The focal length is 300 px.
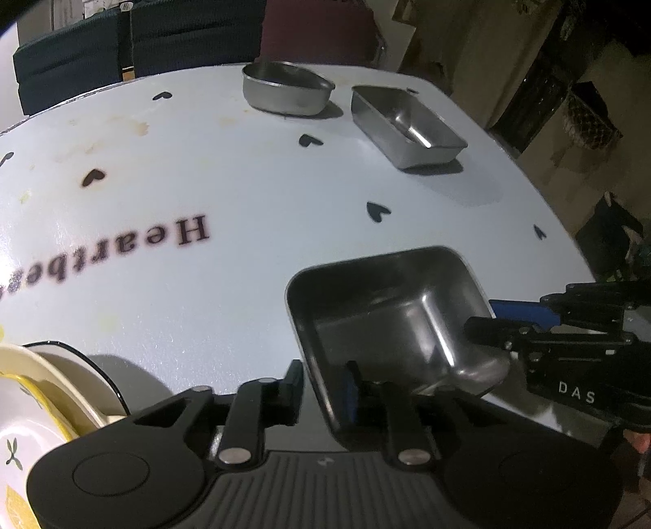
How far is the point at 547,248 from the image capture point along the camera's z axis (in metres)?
0.32

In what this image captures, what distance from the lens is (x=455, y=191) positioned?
316 mm

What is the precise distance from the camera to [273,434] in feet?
0.54

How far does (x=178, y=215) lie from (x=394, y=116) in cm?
30.5

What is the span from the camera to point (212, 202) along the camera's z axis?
0.23m

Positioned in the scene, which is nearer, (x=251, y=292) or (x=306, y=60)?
(x=251, y=292)

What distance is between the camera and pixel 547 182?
1.70m

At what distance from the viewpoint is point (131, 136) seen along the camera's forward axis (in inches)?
9.88

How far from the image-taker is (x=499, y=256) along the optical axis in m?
0.28

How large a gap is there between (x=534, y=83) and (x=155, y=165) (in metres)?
2.67

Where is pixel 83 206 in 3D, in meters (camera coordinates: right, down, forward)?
(-0.219, -0.083, 0.202)

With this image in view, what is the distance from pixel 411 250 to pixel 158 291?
6.68 inches

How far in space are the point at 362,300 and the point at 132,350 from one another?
0.513ft

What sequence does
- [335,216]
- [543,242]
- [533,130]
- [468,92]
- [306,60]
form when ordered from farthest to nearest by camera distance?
[468,92] > [533,130] > [306,60] > [543,242] > [335,216]

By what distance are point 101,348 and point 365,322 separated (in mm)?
182

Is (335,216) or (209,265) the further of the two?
(335,216)

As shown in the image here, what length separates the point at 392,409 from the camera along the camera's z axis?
7.9cm

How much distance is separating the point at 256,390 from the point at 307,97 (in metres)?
0.32

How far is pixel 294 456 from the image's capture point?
0.06 m

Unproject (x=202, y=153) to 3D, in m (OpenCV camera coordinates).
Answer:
(-0.120, -0.140, 0.256)

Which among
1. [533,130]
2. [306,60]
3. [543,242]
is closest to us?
[543,242]

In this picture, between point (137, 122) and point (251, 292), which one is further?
point (137, 122)

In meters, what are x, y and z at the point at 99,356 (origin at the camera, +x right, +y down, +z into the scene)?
(-0.149, 0.039, 0.157)
